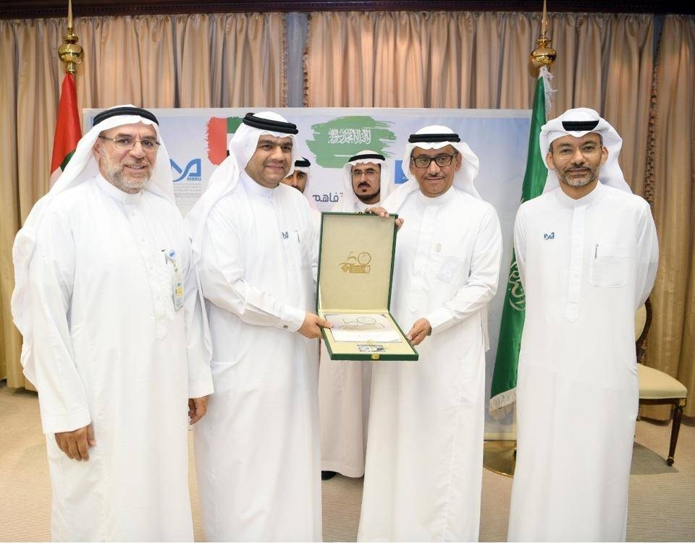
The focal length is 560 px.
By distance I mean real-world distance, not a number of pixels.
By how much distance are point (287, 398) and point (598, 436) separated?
134 cm

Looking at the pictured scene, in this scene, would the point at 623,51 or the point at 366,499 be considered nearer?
the point at 366,499

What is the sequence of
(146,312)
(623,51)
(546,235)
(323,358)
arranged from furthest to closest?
(623,51)
(323,358)
(546,235)
(146,312)

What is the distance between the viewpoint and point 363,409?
3.45 m

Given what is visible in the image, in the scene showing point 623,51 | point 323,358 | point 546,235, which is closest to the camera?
point 546,235

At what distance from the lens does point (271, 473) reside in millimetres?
2416

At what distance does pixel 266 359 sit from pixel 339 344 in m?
0.39

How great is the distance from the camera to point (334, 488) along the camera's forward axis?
3473 millimetres

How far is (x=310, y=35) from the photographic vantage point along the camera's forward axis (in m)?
4.66

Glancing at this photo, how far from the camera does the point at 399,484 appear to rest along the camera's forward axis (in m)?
2.60

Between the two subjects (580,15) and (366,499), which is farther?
(580,15)

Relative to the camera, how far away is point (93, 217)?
2016mm

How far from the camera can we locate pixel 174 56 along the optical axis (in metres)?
4.76

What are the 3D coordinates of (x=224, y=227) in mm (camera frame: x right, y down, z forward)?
(-521, -187, 2365)

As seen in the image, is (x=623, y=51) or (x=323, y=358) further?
(x=623, y=51)

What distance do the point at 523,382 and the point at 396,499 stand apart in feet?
2.64

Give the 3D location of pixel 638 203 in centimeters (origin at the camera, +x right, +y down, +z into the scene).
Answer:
(125, -29, 240)

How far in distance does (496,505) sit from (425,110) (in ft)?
8.82

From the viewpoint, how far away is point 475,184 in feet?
13.5

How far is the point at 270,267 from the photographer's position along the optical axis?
245cm

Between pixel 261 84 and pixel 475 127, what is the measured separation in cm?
183

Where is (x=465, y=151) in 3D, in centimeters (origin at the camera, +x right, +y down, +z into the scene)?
(56, -57, 265)

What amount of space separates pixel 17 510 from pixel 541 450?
283 centimetres
